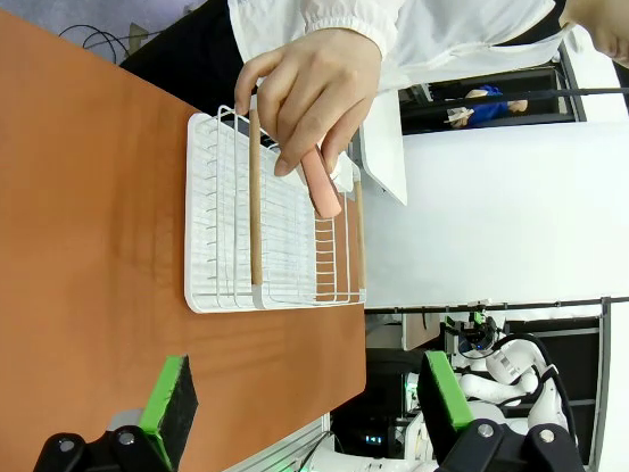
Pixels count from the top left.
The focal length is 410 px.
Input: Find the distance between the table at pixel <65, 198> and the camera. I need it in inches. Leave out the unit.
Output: 16.0
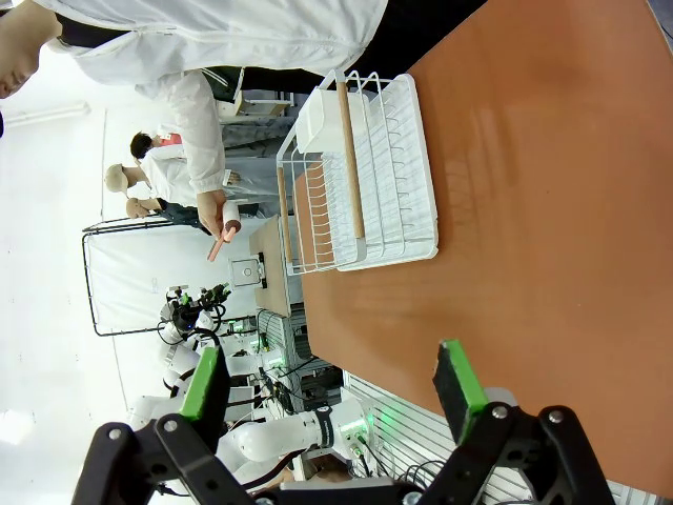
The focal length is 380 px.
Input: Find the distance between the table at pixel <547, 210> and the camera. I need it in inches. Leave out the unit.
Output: 15.4
